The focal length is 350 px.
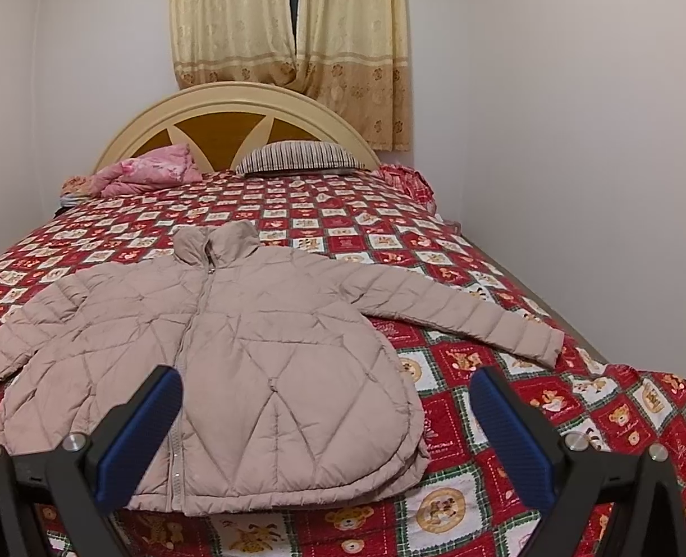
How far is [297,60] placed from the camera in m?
1.687

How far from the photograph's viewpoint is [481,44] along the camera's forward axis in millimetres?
1607

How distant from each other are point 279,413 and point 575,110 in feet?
5.041

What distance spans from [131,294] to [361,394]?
409 mm

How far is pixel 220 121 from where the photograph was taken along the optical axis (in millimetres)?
1774

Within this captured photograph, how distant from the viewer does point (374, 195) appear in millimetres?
1311

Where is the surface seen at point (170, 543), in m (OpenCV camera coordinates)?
(-0.158, 0.253, 0.223)

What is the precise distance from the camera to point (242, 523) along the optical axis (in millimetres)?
252

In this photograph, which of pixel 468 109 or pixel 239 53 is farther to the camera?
pixel 468 109

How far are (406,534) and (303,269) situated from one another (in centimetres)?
46.0

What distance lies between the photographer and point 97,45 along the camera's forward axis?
142.7 centimetres

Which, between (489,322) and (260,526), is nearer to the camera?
(260,526)

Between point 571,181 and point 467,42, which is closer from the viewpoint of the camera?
point 571,181

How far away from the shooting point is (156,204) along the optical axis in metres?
1.198

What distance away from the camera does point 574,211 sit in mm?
1222

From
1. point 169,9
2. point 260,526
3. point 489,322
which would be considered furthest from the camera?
point 169,9

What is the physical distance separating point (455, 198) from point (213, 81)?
1740 millimetres

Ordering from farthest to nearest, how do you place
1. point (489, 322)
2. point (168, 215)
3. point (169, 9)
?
point (169, 9), point (168, 215), point (489, 322)

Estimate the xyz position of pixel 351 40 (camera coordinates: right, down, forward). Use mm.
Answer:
(71, -1400, 1687)

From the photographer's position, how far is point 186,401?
0.301 metres

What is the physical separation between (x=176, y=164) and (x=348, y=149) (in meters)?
0.992

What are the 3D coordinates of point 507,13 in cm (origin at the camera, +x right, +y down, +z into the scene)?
(91.0, -140.0, 127.4)

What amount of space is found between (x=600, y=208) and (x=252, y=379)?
138.7cm
